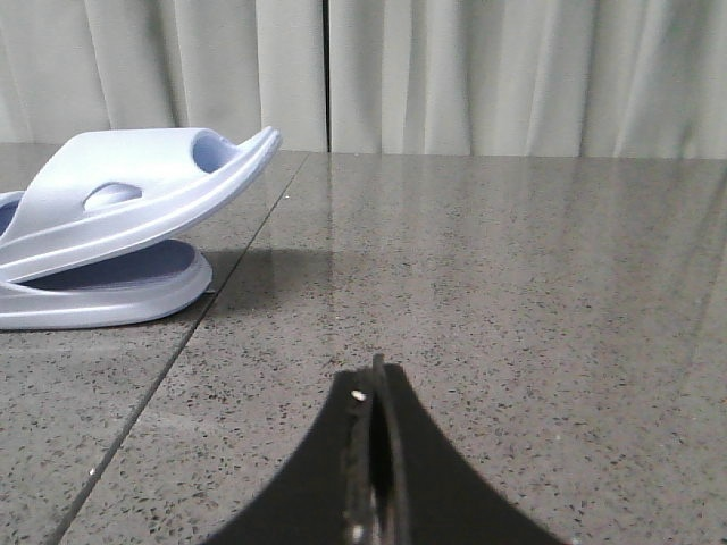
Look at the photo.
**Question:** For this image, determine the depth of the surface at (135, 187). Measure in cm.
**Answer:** 30.7cm

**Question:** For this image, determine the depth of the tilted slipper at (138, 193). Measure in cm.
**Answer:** 30.7cm

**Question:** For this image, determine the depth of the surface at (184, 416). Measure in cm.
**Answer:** 25.7cm

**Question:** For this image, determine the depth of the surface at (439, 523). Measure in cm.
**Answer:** 6.4cm

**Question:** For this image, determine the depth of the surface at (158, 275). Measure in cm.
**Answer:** 34.2cm

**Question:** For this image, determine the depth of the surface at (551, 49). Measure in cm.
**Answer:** 67.7cm

